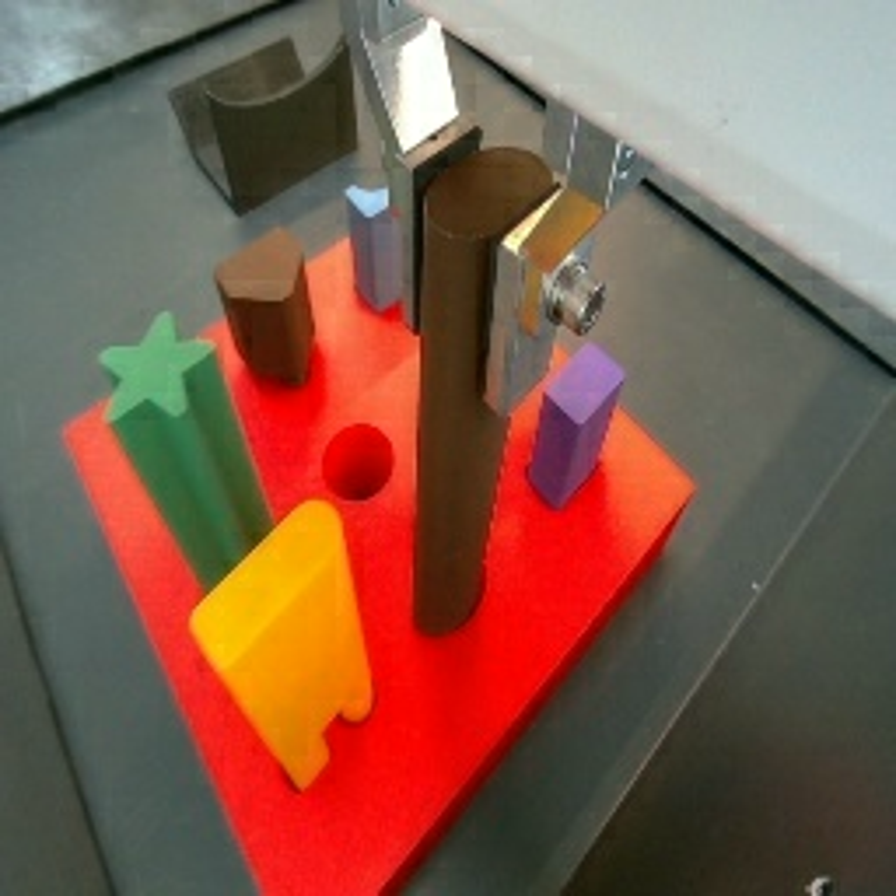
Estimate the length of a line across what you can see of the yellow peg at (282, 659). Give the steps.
Physical size ≈ 4.4 cm
Endpoints: (233, 693), (358, 609)
Size in pixels = √((358 − 233)² + (693 − 609)²) = 151 px
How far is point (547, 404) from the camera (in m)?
0.232
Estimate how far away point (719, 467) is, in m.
0.335
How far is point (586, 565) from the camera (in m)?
0.250
